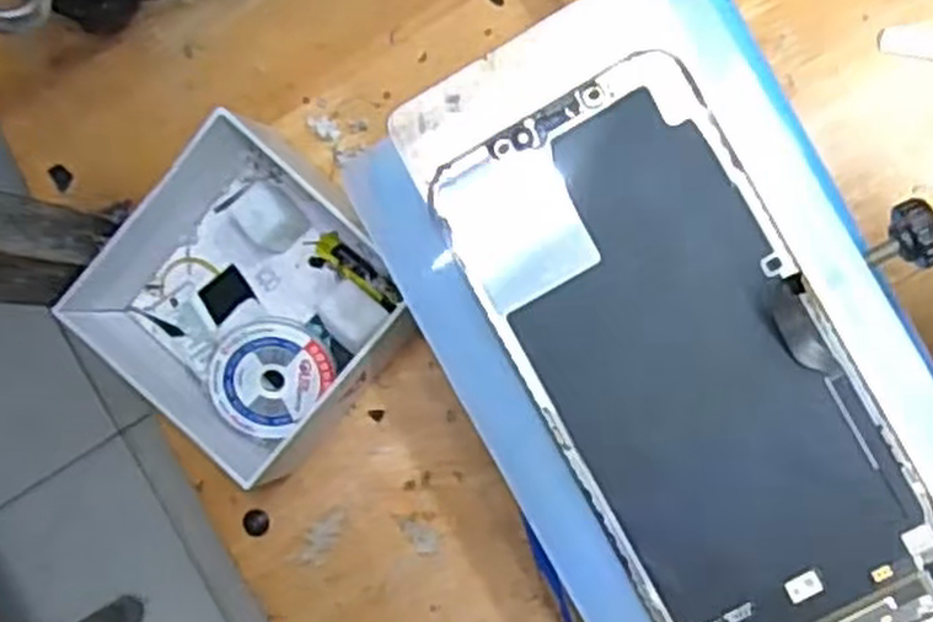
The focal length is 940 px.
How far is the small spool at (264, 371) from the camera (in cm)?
37.5
